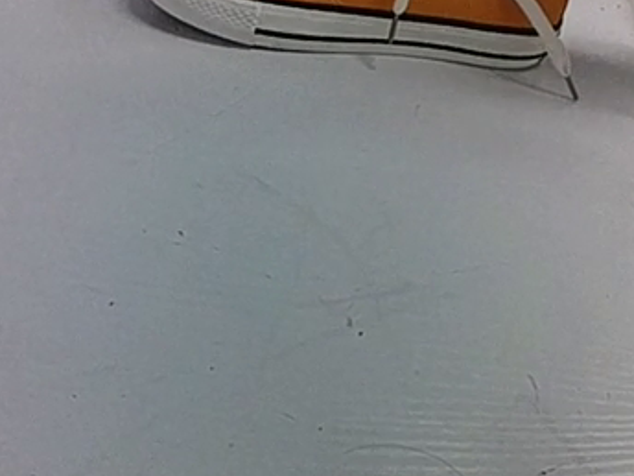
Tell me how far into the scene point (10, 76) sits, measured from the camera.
The z-distance from the camera to point (10, 76) is 312 millimeters.
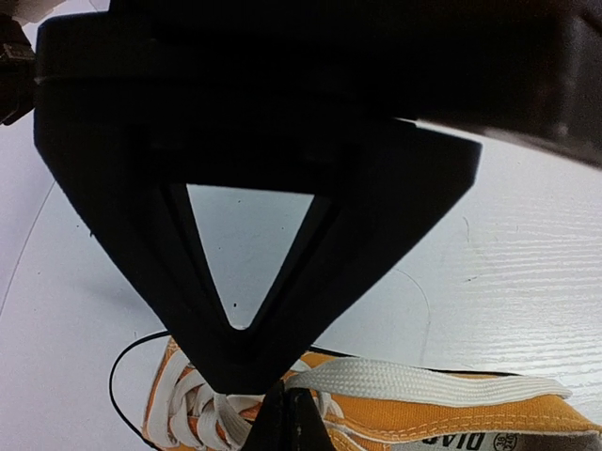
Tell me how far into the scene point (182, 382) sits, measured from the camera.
The z-distance from the camera to point (182, 382) is 133 millimeters.
